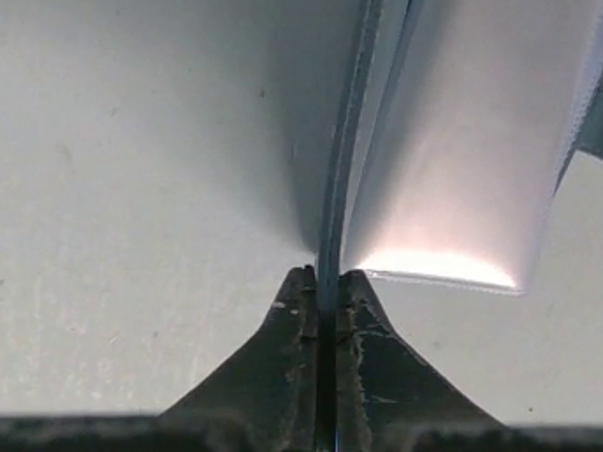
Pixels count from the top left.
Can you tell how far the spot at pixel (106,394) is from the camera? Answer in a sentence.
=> The distance between the camera and the spot at pixel (106,394) comes out to 19.0 cm.
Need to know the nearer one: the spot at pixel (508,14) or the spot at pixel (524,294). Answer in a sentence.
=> Of the spot at pixel (508,14) and the spot at pixel (524,294), the lower depth value goes to the spot at pixel (508,14).
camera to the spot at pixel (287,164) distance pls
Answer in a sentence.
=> Along the camera's viewing axis, the spot at pixel (287,164) is 18.4 cm out.
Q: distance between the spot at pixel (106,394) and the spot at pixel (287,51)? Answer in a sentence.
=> The distance separating the spot at pixel (106,394) and the spot at pixel (287,51) is roughly 9.4 cm.
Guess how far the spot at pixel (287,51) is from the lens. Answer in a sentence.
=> The z-distance from the camera to the spot at pixel (287,51) is 16.8 cm.
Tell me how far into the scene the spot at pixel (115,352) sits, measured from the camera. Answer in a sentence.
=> Measured from the camera, the spot at pixel (115,352) is 18.5 cm away.
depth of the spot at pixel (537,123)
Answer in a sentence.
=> From the viewpoint of this photo, the spot at pixel (537,123) is 19.4 cm away.
